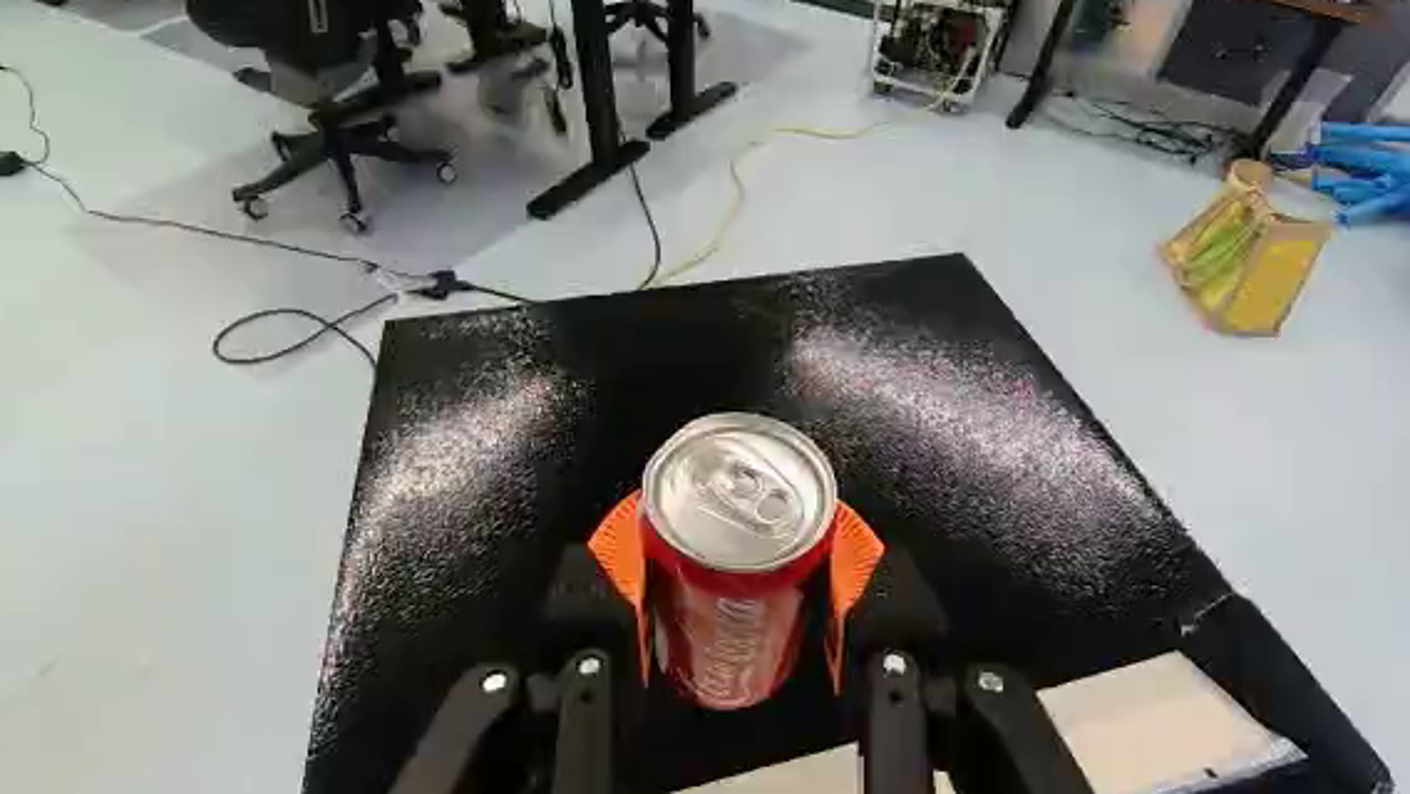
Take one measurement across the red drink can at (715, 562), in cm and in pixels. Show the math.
Actual size ≈ 4.5 cm
Opposite edges: (656, 562), (820, 562)
Size in the image = 820 − 656 = 164 px
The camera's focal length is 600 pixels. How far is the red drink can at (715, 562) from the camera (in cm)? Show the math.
Distance from the camera = focal length × actual size / size in the image = 600 × 4.5 / 164 = 16.5 cm
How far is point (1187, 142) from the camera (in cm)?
256.8
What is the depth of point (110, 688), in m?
0.959
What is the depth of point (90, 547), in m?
1.115
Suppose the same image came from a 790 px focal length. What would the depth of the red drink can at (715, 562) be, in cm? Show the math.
Distance from the camera = focal length × actual size / size in the image = 790 × 4.5 / 164 = 21.7 cm
